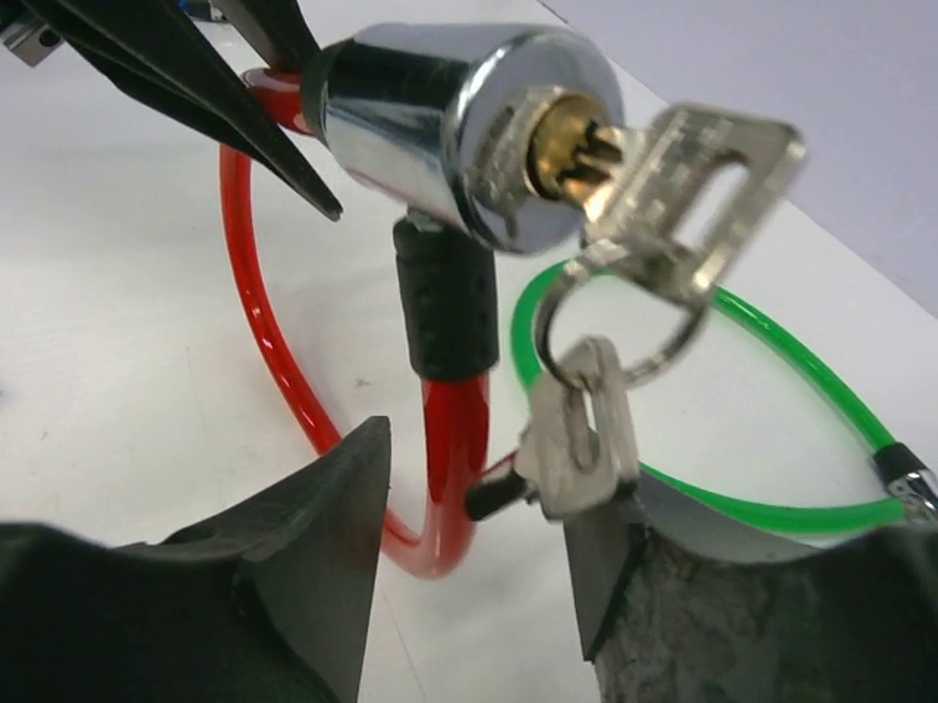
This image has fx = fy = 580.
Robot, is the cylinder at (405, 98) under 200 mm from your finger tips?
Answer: Yes
